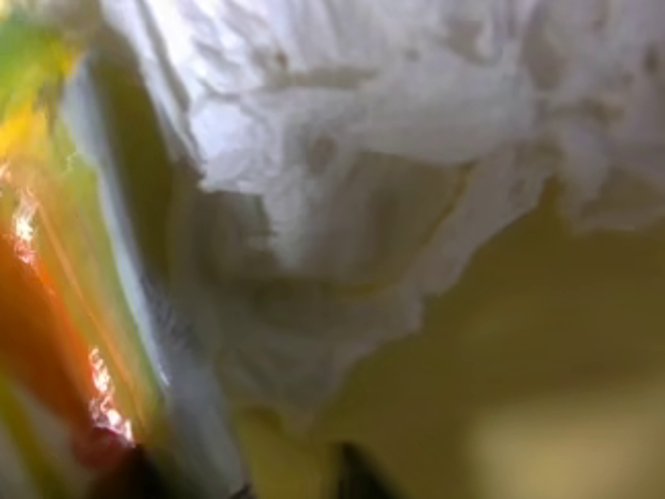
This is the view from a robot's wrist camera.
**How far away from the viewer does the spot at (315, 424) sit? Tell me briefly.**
It's roughly 9.8cm from the lens.

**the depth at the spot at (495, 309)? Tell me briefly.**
Maybe 9.5cm.

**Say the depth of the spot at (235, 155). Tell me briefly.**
Estimated at 8.4cm.

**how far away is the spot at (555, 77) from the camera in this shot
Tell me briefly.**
8.7cm from the camera.

